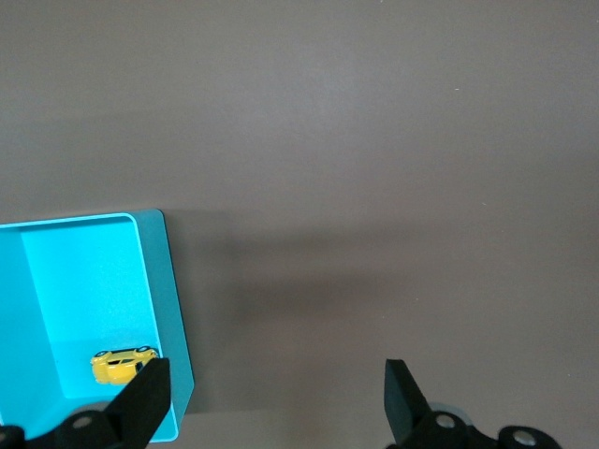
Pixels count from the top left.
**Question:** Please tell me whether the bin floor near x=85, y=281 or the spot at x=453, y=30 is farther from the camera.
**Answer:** bin floor near x=85, y=281

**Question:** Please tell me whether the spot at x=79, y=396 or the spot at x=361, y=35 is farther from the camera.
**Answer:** spot at x=79, y=396

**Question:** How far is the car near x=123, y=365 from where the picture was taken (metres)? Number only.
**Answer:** 0.536

